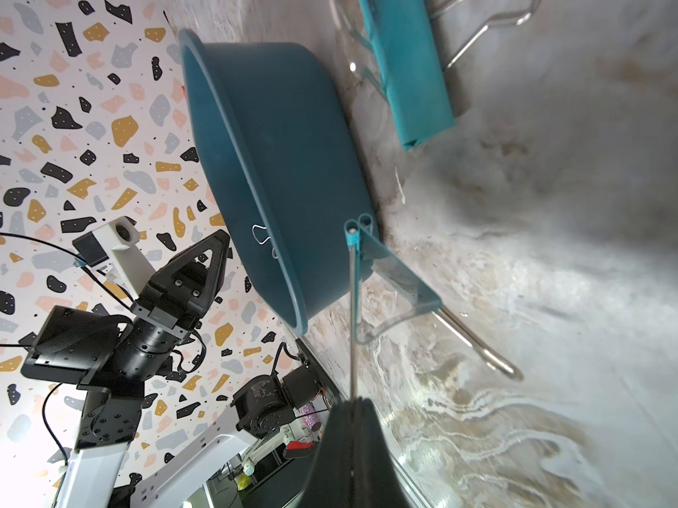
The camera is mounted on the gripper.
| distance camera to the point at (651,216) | 2.5in |
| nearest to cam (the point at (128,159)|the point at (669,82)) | The point at (669,82) |
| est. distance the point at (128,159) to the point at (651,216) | 31.9in |
